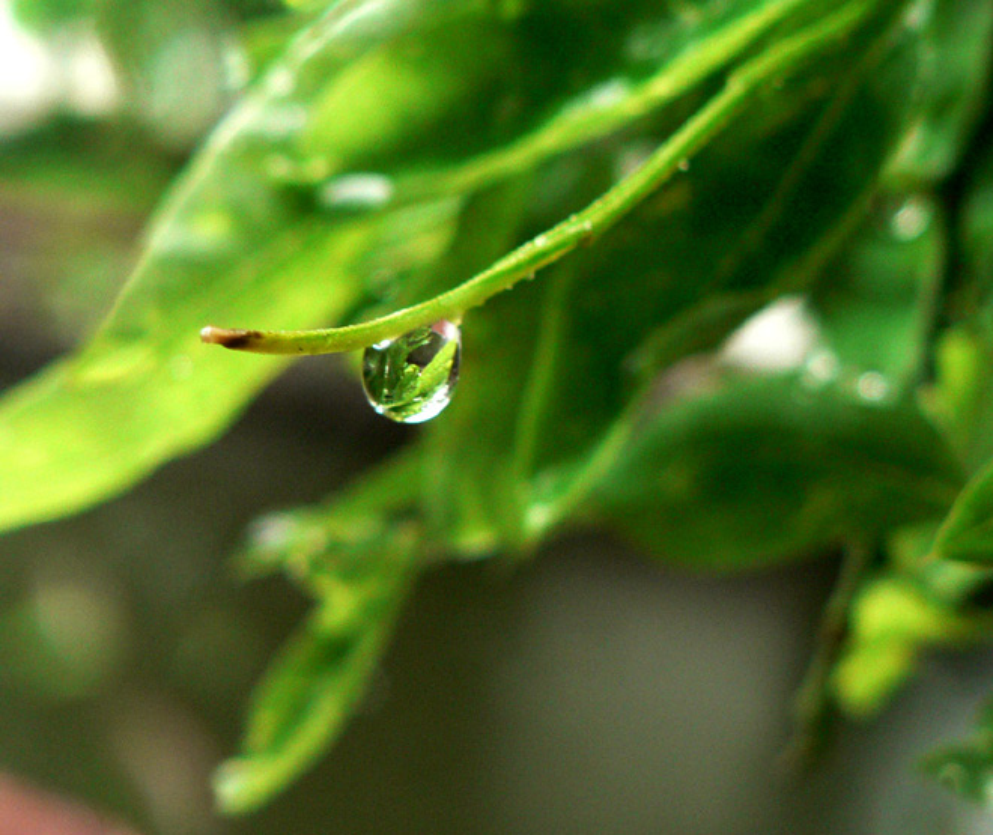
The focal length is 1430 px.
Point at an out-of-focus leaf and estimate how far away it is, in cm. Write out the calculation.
Position in the image: (774, 471)
Edge pixels: (596, 495), (945, 453)
Apparent size = √((945 − 596)² + (495 − 453)²) = 352 px
Physical size ≈ 1.8 cm
Distance from the camera = focal length × physical size / apparent size = 1430 × 1.8 / 352 = 7.3 cm
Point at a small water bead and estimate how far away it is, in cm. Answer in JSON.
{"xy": [412, 372], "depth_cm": 5.1}
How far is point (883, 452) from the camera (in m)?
0.07
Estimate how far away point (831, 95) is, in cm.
6.1
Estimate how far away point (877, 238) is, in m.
0.08
